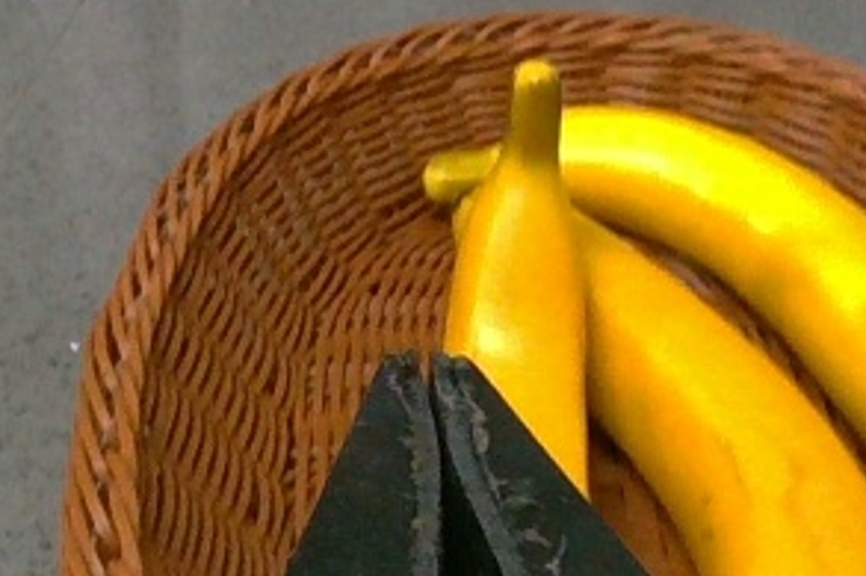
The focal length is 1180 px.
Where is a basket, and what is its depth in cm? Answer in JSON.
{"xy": [291, 258], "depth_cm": 35.9}
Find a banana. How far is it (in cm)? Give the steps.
Location: (672, 178)
Endpoints: (772, 323), (864, 214)
Size in the image = √((864 − 772)² + (323 − 214)²) = 143 px
True size ≈ 4.1 cm
Depth = focal length × true size / size in the image = 1180 × 4.1 / 143 = 33.8 cm
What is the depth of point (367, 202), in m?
0.392
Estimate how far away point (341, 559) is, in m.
0.072
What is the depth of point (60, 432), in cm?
33.6
